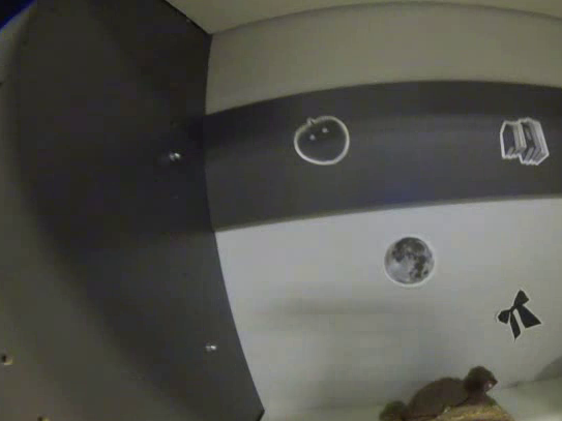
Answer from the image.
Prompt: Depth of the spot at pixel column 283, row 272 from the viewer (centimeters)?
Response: 27.2 cm

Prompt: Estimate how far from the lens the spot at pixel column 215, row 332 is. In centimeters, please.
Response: 25.2 cm

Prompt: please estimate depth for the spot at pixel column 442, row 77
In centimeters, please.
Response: 22.5 cm

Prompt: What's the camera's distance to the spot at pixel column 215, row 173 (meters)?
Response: 0.286 m

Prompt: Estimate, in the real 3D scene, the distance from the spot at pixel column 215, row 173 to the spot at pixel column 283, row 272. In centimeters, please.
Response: 11.3 cm

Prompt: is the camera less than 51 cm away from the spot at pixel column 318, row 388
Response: yes

